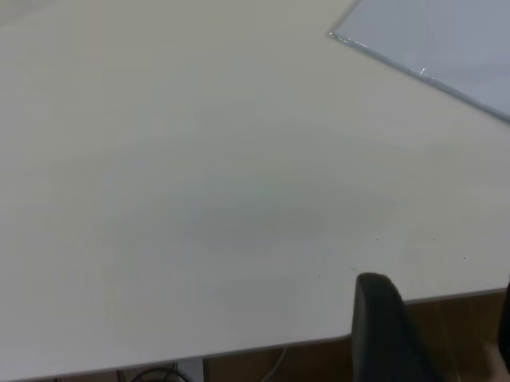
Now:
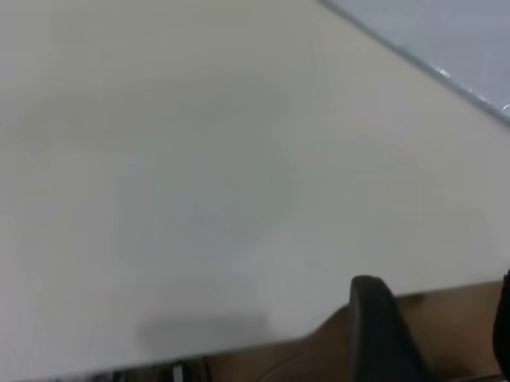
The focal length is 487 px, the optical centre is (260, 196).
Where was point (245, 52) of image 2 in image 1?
[282, 88]
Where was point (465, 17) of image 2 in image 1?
[483, 49]
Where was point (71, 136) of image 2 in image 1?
[130, 161]
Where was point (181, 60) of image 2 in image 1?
[226, 96]
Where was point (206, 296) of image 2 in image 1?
[247, 298]
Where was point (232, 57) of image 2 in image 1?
[271, 92]
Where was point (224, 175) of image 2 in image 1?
[264, 189]
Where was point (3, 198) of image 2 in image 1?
[69, 213]
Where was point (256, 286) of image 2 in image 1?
[296, 289]
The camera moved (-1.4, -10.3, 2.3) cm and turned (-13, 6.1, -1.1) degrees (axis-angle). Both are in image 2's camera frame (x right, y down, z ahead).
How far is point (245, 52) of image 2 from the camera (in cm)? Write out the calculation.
Same point in image 1: (282, 88)
Lens distortion: small
Without the rotation = (282, 88) rotated by (13, -6.1, 1.1) degrees = (233, -37)
Shift in y = -37 - 52 = -89 px
Pixels from centre = -37 - 196 = -233 px
Depth = (focal length * move down - pixels from centre * move ahead) / shift = (487 * (-10.3) - (-233) * 2.3) / (-89) = (-5016.1 - (-535.9)) / (-89) = -4480.2 / (-89) = 50.3 cm
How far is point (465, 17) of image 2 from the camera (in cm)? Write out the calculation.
Same point in image 1: (483, 49)
Lens distortion: small
Without the rotation = (483, 49) rotated by (13, -6.1, 1.1) degrees = (445, -69)
Shift in y = -69 - 17 = -86 px
Pixels from centre = -69 - 196 = -265 px
Depth = (focal length * move down - pixels from centre * move ahead) / shift = (487 * (-10.3) - (-265) * 2.3) / (-86) = (-5016.1 - (-609.5)) / (-86) = -4406.6 / (-86) = 51.2 cm
